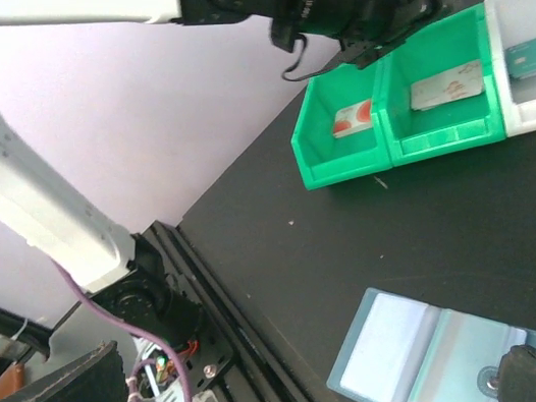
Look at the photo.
### The distance from the gripper fingertips to the card holder located at (417, 360) is what?
1. 27.0cm
2. 15.0cm
1.

